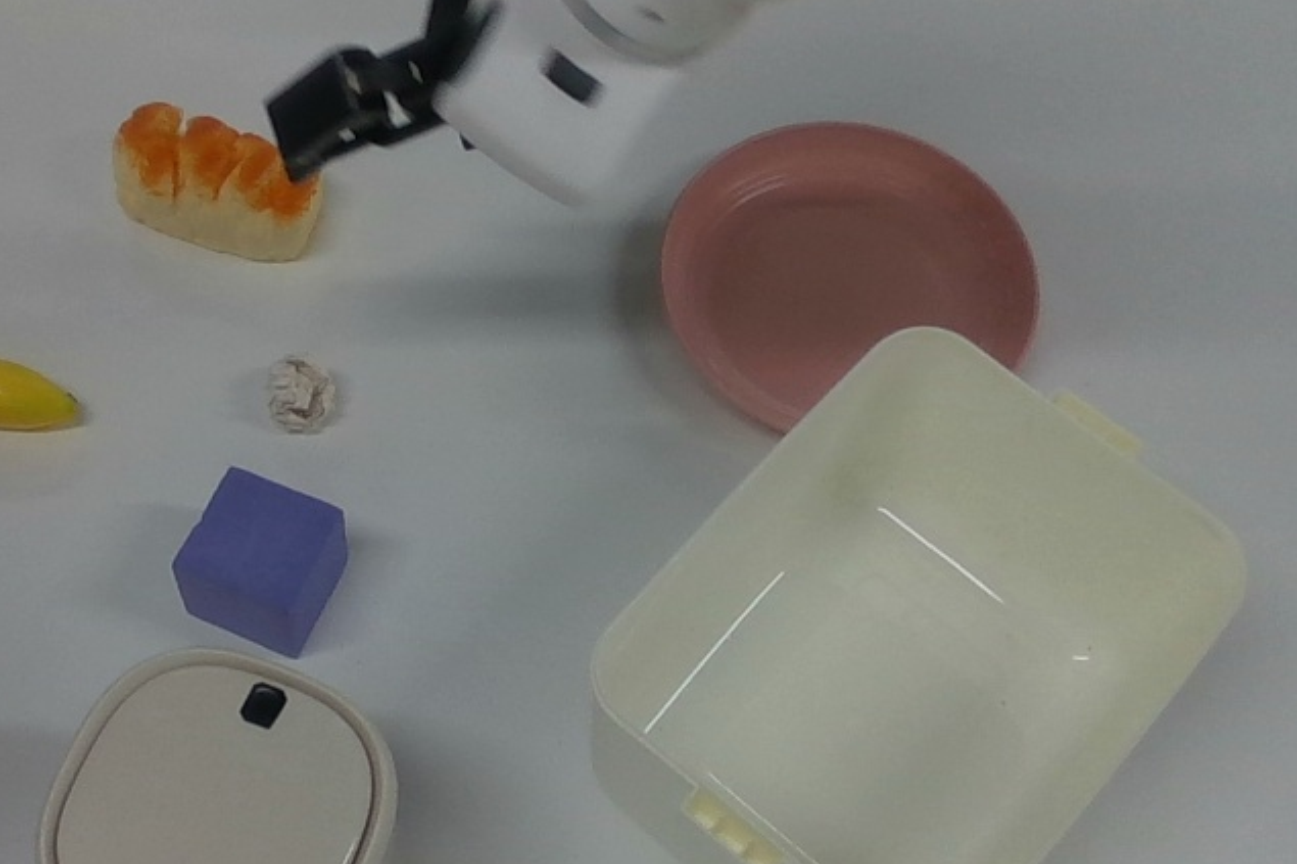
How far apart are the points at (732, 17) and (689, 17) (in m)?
0.02
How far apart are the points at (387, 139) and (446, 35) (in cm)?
6.4
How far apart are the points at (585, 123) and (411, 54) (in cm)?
11.5
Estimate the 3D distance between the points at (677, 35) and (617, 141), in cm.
4.1
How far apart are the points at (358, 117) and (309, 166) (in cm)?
7.4
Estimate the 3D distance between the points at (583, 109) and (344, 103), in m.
0.12
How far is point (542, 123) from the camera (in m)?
0.62
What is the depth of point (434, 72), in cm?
70.6
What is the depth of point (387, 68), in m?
0.71
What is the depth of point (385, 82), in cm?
70.7
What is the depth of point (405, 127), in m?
0.74
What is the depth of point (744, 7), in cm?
61.8
